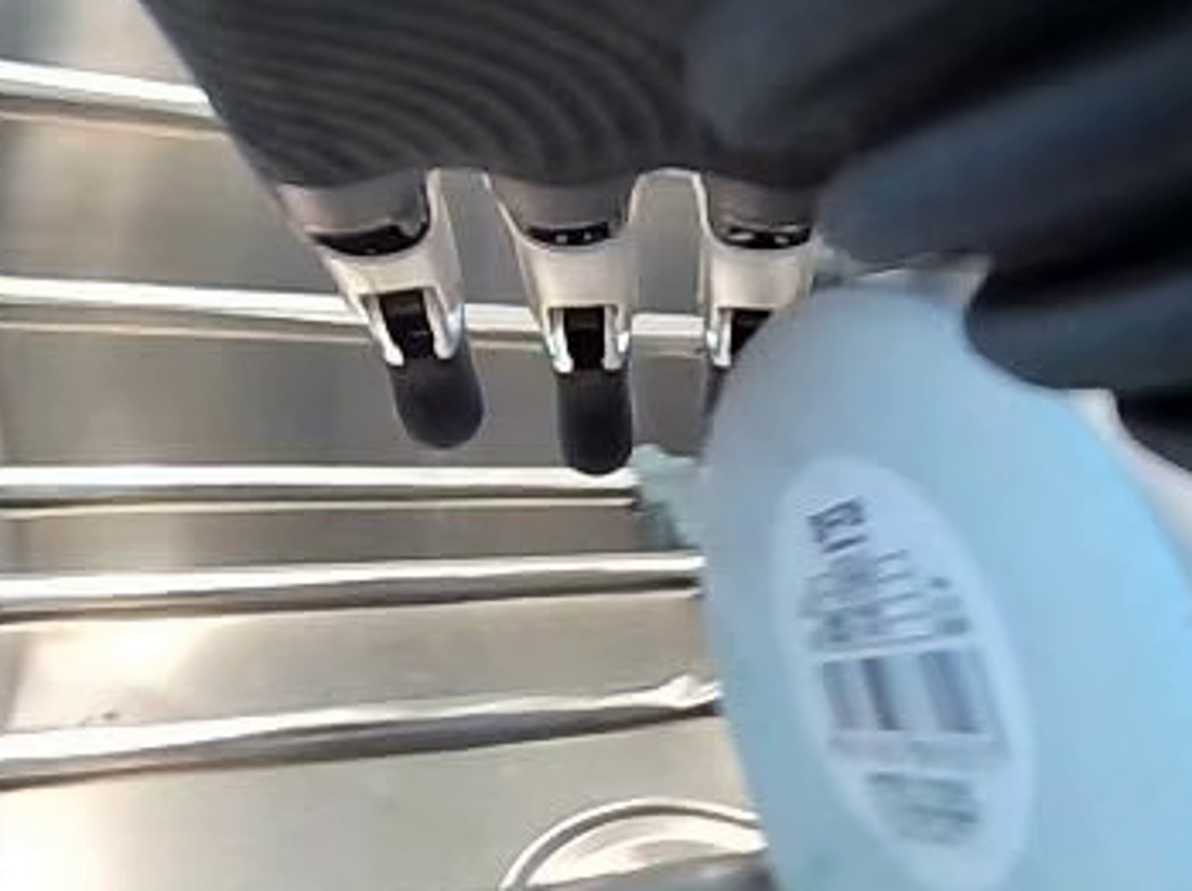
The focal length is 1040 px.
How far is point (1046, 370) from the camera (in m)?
0.072
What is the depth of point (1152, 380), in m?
0.068
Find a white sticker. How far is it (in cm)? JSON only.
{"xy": [944, 708], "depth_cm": 8.9}
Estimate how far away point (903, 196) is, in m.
0.072
